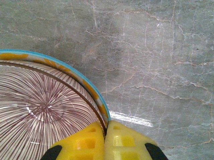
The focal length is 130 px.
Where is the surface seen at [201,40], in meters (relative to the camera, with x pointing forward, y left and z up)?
(0.134, -0.098, 0.041)

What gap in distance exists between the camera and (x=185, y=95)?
158 mm

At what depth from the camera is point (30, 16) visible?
0.384ft

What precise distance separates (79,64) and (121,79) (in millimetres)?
48

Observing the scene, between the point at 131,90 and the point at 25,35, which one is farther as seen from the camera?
the point at 131,90

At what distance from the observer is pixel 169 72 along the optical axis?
145mm

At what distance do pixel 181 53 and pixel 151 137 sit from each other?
0.117 m

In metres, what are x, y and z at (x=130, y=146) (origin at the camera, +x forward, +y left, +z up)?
(0.071, -0.014, -0.036)

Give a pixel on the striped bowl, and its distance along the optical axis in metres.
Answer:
(40, 110), 0.134 metres

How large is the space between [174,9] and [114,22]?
0.058 metres

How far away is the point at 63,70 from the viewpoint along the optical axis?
8.6cm

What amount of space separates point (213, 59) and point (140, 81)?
83 millimetres

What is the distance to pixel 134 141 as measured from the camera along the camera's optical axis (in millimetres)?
68

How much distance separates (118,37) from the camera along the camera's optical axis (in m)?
0.128

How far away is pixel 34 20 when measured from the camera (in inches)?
4.66

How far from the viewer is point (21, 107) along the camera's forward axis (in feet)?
0.414

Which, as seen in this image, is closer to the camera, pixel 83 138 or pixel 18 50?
pixel 83 138

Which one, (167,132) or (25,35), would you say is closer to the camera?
(25,35)
